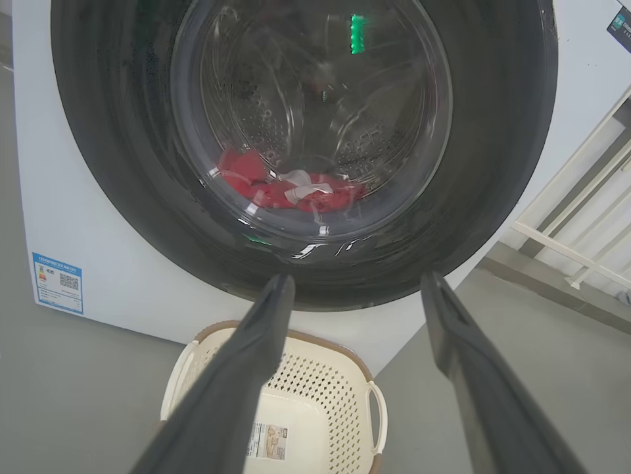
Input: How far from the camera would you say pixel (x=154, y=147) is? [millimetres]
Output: Its depth is about 376 mm.
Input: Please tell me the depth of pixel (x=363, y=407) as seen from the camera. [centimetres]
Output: 50.3 cm or so.
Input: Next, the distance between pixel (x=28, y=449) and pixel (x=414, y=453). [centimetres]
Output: approx 62.1 cm
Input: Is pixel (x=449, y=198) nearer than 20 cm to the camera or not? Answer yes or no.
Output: no
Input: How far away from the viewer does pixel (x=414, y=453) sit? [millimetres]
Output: Maybe 598 mm.
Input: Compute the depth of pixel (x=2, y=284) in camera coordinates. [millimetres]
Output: It's roughly 578 mm from the lens.
